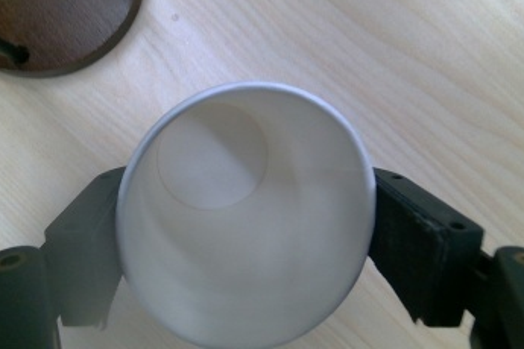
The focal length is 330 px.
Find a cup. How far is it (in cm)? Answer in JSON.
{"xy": [246, 208], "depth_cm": 14.4}
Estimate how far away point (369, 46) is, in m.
0.170
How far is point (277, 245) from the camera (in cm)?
11.0
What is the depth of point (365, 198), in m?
0.085
